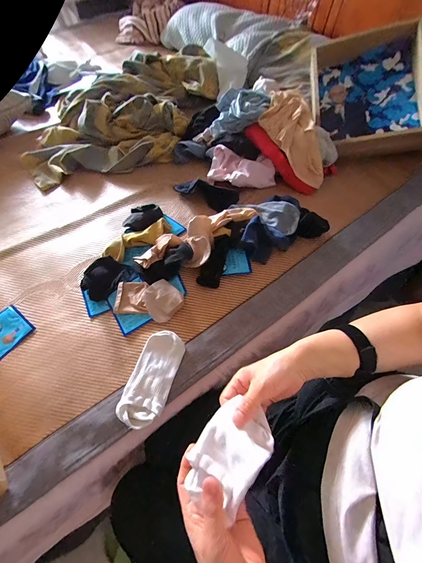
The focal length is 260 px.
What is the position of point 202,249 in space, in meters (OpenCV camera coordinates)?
(-0.019, -0.068, 0.558)

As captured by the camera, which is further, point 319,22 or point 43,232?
point 319,22

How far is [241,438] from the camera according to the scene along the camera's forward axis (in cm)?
31.2

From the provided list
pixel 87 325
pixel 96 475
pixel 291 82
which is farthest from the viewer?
pixel 291 82

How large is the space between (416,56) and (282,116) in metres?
0.47

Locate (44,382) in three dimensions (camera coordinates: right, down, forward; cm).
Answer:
(-29.5, 17.8, 46.4)

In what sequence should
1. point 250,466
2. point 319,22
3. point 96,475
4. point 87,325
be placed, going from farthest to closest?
point 319,22 → point 87,325 → point 96,475 → point 250,466

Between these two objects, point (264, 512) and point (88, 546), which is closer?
point (264, 512)

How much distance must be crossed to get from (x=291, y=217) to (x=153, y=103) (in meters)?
0.56

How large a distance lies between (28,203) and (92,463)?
659 mm

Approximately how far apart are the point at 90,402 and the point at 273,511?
33.3 cm

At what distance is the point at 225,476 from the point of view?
0.992 feet

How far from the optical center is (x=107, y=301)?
55.1 centimetres

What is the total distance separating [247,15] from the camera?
1.08 meters

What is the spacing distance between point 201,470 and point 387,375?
294 mm

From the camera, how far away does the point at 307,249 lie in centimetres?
59.0

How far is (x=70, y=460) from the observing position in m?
0.42

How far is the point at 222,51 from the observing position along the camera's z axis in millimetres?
937

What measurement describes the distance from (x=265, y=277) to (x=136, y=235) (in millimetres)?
305

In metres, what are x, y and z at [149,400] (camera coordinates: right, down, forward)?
(-0.109, 0.210, 0.461)

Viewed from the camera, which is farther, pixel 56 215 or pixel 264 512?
pixel 56 215

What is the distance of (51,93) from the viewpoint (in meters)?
1.00

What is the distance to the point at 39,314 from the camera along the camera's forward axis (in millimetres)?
536
